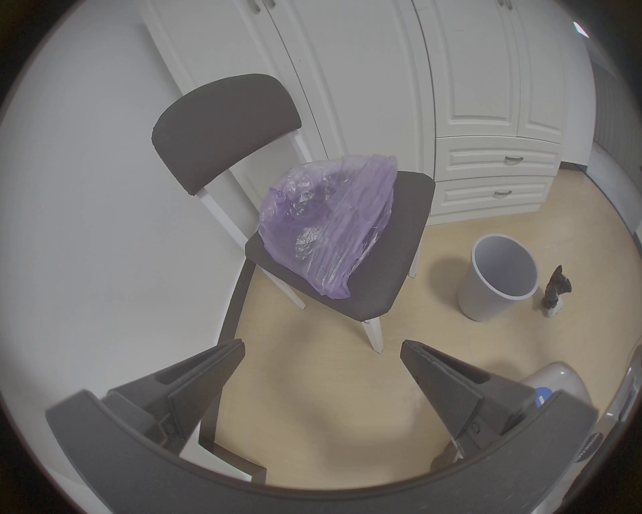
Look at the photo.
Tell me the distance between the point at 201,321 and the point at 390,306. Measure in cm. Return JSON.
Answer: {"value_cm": 75.6}
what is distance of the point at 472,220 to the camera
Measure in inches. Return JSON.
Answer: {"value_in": 27.9}
